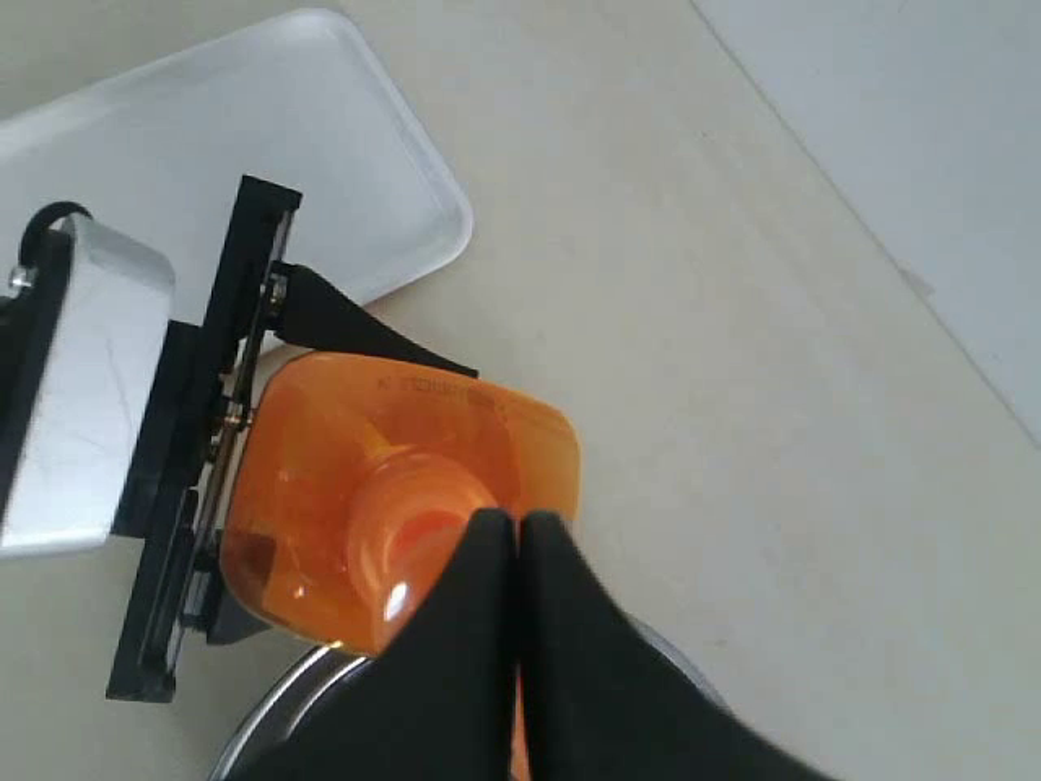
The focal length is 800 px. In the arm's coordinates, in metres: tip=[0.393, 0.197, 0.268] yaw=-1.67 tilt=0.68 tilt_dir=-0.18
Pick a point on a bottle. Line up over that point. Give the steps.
Bottle: at (326, 488)
Spot straight below the gripper: (467, 610)
Error right in the image ≈ -0.043 m
Error up in the image ≈ 0.026 m
Image right, in the arm's axes = (cos(yaw), sin(yaw)) = (cos(-1.67), sin(-1.67)) = (-0.099, -0.995)
Image up, in the arm's axes = (-sin(yaw), cos(yaw)) = (0.995, -0.099)
Move = error right × image right + error up × image up = -0.043 × (-0.099, -0.995) + 0.026 × (0.995, -0.099) = (0.030, 0.040) m
New position = tip + move = (0.393, 0.197) + (0.030, 0.040) = (0.423, 0.237) m
Distance to move = √(0.030² + 0.040²) = 0.050 m
Lined up already (within 0.02 m)? 0.050 ≥ 0.02, so no
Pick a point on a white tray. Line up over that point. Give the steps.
White tray: at (212, 147)
Spot straight below the gripper: (467, 610)
Error right in the image ≈ -0.148 m
Error up in the image ≈ 0.242 m
Image right, in the arm's axes = (cos(yaw), sin(yaw)) = (cos(-1.67), sin(-1.67)) = (-0.099, -0.995)
Image up, in the arm's axes = (-sin(yaw), cos(yaw)) = (0.995, -0.099)
Move = error right × image right + error up × image up = -0.148 × (-0.099, -0.995) + 0.242 × (0.995, -0.099) = (0.255, 0.123) m
New position = tip + move = (0.393, 0.197) + (0.255, 0.123) = (0.648, 0.320) m
Distance to move = √(0.255² + 0.123²) = 0.283 m
Lined up already (within 0.02 m)? 0.283 ≥ 0.02, so no
